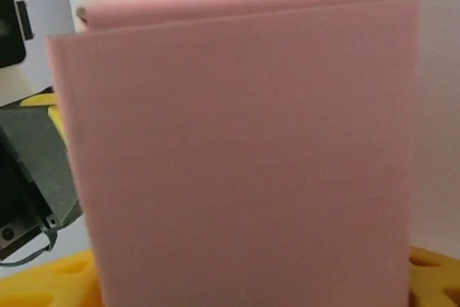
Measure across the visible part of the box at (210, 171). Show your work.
True size ~ 4.7 cm
Edges: (73, 171), (411, 171)
Size in pixels = 411 - 73 = 338 px
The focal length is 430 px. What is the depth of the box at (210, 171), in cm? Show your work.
Depth = focal length * true size / size in pixels = 430 * 4.7 / 338 = 6.0 cm
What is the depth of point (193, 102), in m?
0.055
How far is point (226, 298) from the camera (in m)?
0.063
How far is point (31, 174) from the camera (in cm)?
17.4
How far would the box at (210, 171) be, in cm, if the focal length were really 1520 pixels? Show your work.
Depth = focal length * true size / size in pixels = 1520 * 4.7 / 338 = 21.1 cm
